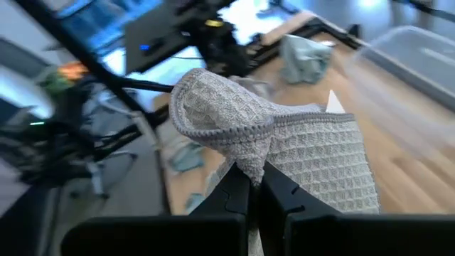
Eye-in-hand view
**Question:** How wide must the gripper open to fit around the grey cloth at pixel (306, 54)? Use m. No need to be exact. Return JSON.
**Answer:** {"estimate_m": 0.16}

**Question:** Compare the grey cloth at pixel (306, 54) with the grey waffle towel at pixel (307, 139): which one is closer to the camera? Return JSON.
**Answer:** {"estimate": "grey waffle towel"}

